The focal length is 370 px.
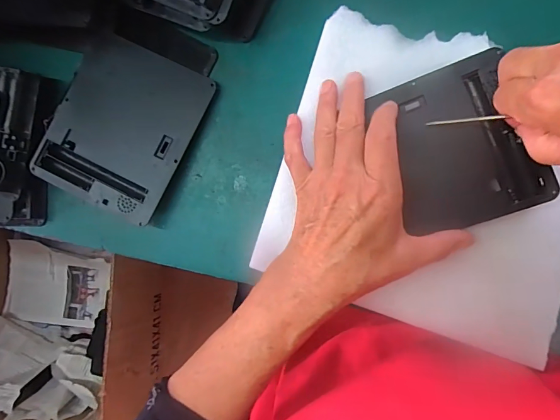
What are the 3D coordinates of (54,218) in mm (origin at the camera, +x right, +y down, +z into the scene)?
(-201, 8, 328)

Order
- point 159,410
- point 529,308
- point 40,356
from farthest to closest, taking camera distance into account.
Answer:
1. point 40,356
2. point 529,308
3. point 159,410

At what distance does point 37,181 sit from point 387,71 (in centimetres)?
29.8

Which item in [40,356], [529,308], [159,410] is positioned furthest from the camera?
[40,356]

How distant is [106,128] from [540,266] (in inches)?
13.93

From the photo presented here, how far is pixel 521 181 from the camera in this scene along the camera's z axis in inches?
10.51

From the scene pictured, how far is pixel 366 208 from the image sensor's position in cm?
23.7

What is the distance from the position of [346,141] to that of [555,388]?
0.216 meters

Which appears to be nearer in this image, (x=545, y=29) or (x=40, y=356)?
(x=545, y=29)

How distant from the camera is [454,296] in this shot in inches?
11.78

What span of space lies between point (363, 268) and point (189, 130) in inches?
6.84

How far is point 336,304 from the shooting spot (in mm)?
244

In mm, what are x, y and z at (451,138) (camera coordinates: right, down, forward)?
(126, -53, 279)

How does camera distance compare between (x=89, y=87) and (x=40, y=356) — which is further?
(x=40, y=356)

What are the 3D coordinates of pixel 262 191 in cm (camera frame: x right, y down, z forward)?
(-1.4, -1.6, 30.6)

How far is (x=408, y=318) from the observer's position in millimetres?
297

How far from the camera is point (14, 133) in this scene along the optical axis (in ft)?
0.984

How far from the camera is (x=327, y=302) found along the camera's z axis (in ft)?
0.795

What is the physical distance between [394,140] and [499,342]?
17.5 centimetres

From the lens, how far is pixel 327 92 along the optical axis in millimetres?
281

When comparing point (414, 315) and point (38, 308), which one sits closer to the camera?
point (414, 315)

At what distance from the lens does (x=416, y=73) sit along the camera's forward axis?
28.0 centimetres

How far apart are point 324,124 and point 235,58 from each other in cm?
10.4
